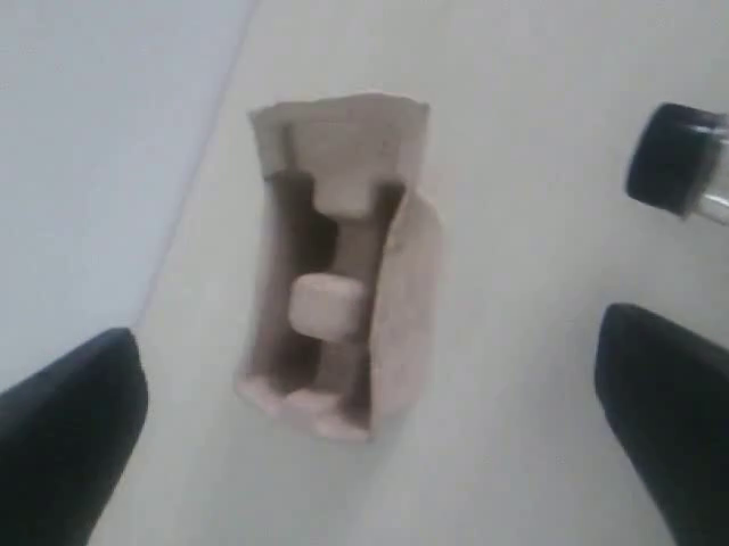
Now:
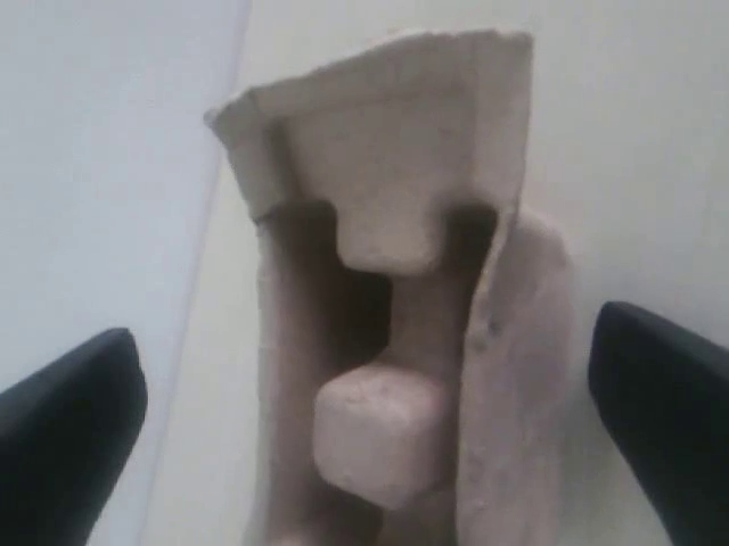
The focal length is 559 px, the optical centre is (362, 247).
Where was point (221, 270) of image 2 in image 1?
[220, 238]
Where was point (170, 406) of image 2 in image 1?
[161, 334]
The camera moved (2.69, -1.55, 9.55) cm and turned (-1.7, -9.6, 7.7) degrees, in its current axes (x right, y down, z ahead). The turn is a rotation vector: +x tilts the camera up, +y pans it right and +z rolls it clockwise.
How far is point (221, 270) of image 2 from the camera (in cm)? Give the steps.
In image 1: (220, 238)
Lens distortion: small
With the camera's turn undone = (220, 238) rotated by (1.7, 9.6, -7.7) degrees = (315, 234)
Parallax in x = 315 - 221 = 94 px
Pixels from centre = 315 - 362 = -47 px
Depth = (focal length · move right - pixels from centre · move ahead) / parallax = (559 · 2.69 - (-47) · 9.55) / 94 = (1503.71 - (-448.85)) / 94 = 1952.56 / 94 = 20.8 cm
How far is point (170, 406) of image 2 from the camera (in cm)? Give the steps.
In image 1: (161, 334)
Lens distortion: small
With the camera's turn undone = (161, 334) rotated by (1.7, 9.6, -7.7) degrees = (274, 333)
Parallax in x = 274 - 170 = 104 px
Pixels from centre = 274 - 362 = -88 px
Depth = (focal length · move right - pixels from centre · move ahead) / parallax = (559 · 2.69 - (-88) · 9.55) / 104 = (1503.71 - (-840.4)) / 104 = 2344.11 / 104 = 22.5 cm
